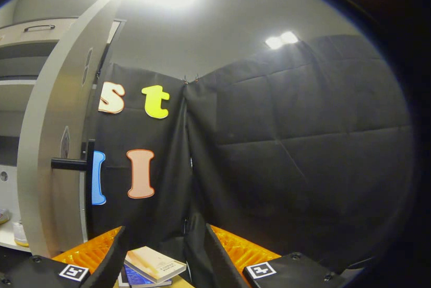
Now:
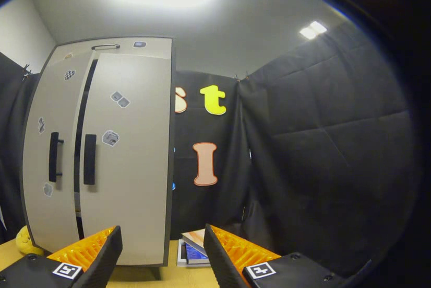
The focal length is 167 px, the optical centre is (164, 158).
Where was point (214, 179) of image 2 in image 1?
[150, 191]
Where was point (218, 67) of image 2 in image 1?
[166, 67]
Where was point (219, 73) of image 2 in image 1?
[166, 73]
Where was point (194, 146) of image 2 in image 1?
[128, 153]
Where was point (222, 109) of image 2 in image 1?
[164, 112]
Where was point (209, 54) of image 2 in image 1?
[160, 52]
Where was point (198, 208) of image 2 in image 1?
[131, 223]
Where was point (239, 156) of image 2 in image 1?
[180, 166]
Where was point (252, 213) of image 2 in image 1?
[195, 227]
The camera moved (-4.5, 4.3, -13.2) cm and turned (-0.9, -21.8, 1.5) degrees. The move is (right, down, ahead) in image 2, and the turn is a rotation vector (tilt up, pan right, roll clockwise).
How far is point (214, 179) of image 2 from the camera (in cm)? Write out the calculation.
Same point in image 1: (150, 191)
Lens distortion: too large to triangulate
Depth by eye: about 106.5 cm
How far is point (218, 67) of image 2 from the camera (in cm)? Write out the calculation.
Same point in image 1: (166, 67)
Lens distortion: too large to triangulate
Depth by eye: about 110.1 cm
